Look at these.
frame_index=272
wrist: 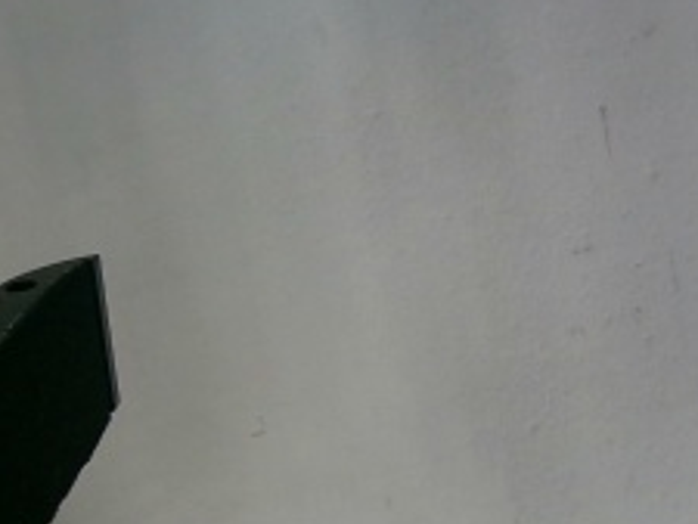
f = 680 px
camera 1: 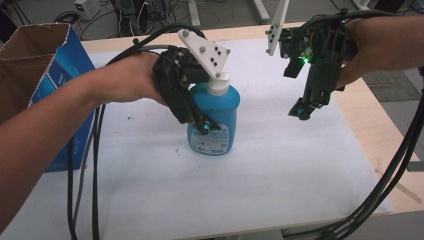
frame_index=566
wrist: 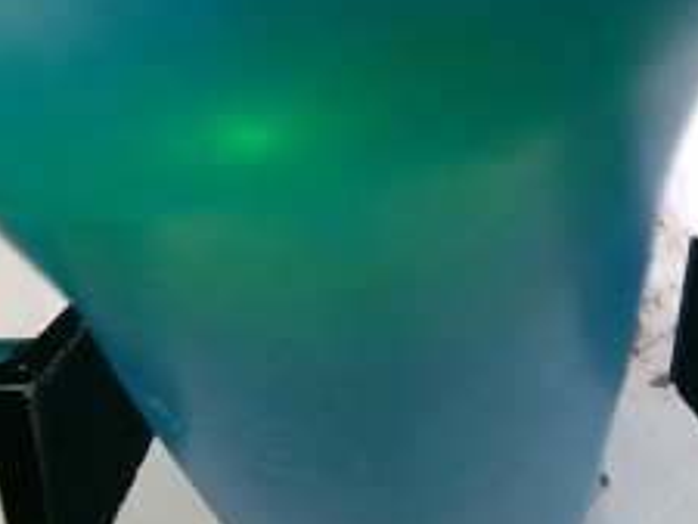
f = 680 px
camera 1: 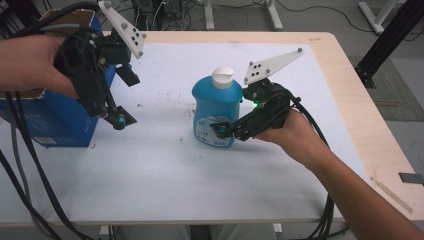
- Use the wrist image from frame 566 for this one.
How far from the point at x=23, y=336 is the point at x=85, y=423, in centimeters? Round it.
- 15 cm.
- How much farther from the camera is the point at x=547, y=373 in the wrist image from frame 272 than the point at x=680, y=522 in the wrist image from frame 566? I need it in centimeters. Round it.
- 8 cm.
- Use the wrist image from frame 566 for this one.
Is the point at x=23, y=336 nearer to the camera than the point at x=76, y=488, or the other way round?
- The point at x=76, y=488.
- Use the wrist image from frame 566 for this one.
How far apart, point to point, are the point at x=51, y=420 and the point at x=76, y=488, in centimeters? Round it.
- 1 cm.
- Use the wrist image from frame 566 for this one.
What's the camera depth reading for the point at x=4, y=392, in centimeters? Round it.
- 7 cm.
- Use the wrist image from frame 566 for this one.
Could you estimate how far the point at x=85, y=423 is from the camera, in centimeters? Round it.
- 8 cm.
